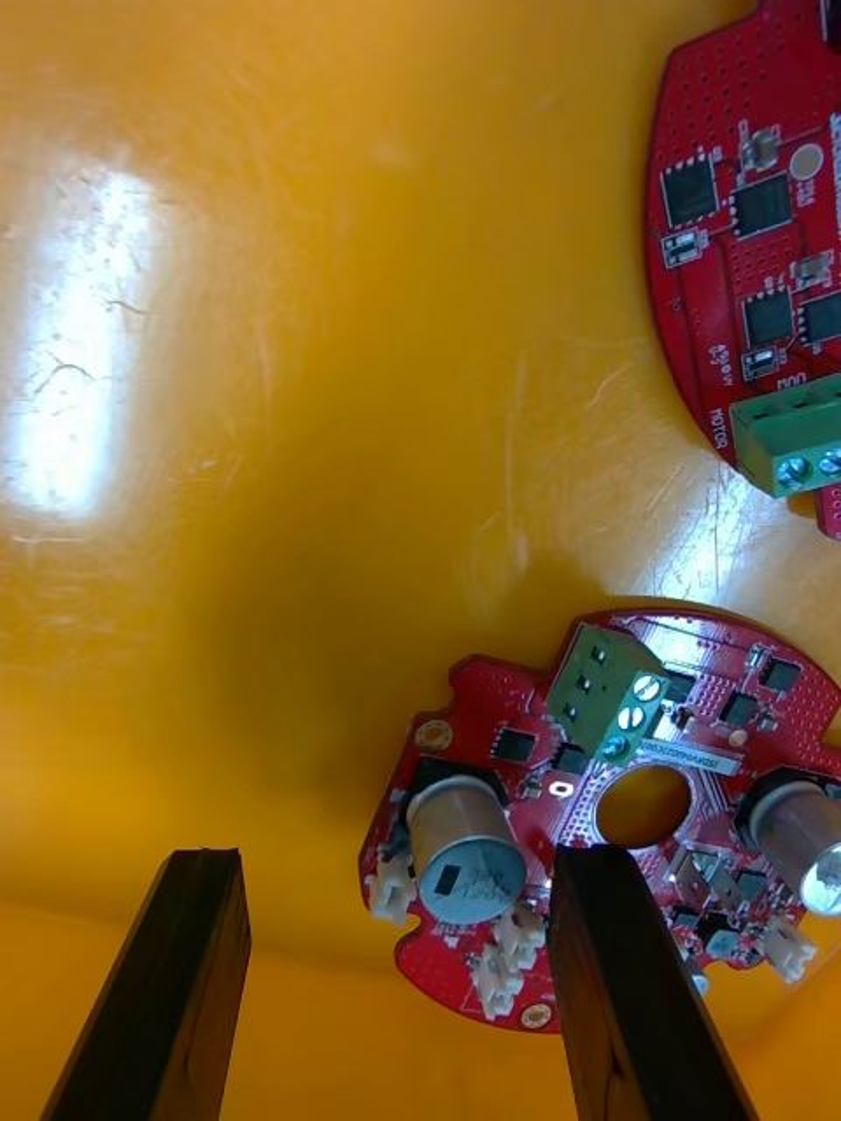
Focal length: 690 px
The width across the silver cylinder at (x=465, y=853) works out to 1.5 cm.
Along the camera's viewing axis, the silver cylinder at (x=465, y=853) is 9.8 cm out.
